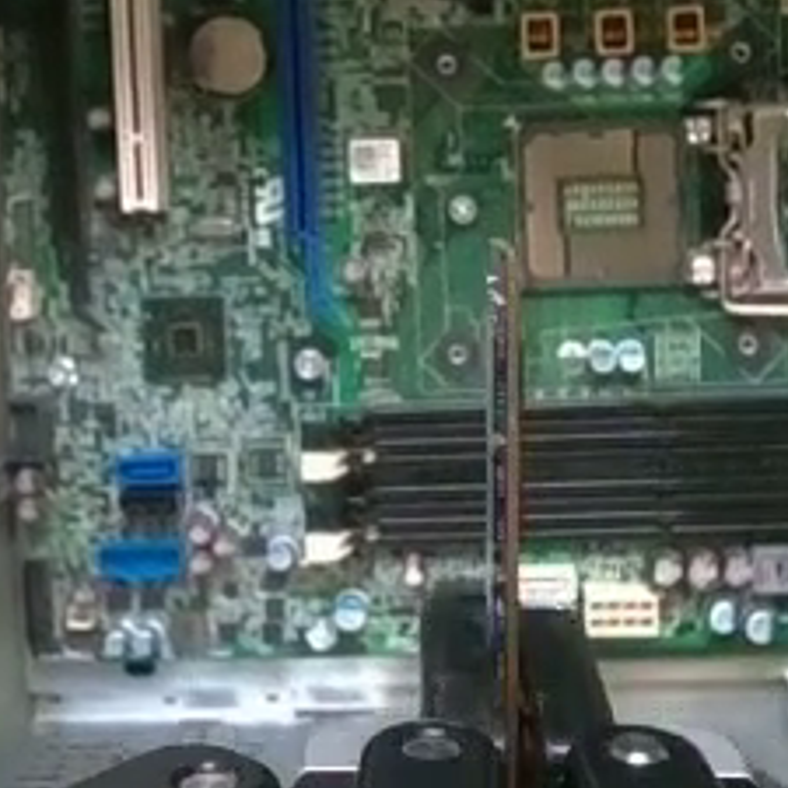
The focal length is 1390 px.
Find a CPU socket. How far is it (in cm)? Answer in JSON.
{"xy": [600, 187], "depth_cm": 35.8}
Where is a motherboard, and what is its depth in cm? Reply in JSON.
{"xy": [344, 40], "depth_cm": 36.1}
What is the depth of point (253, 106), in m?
0.36
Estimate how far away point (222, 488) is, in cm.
37.1
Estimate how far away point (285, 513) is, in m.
0.37
